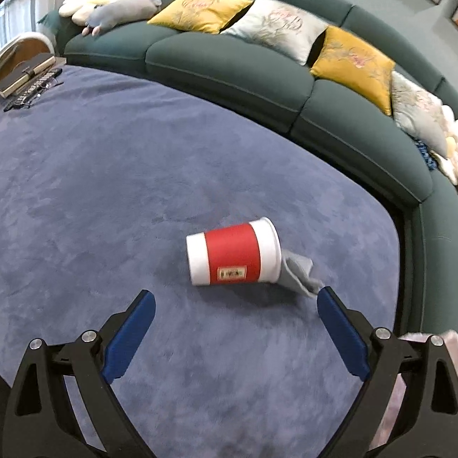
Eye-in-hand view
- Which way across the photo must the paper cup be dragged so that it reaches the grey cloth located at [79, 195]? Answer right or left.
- Left.
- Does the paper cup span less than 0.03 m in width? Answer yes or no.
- No.
